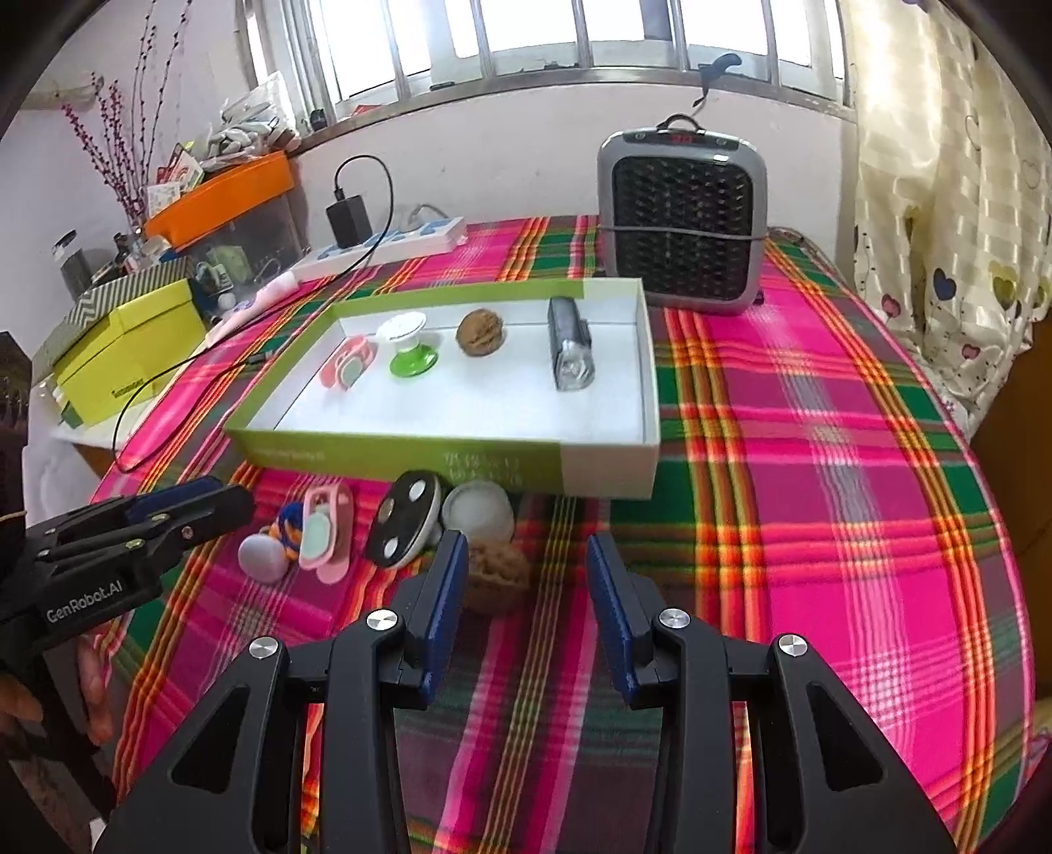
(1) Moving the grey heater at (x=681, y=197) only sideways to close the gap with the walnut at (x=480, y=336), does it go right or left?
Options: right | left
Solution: left
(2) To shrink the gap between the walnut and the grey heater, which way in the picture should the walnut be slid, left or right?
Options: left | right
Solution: right
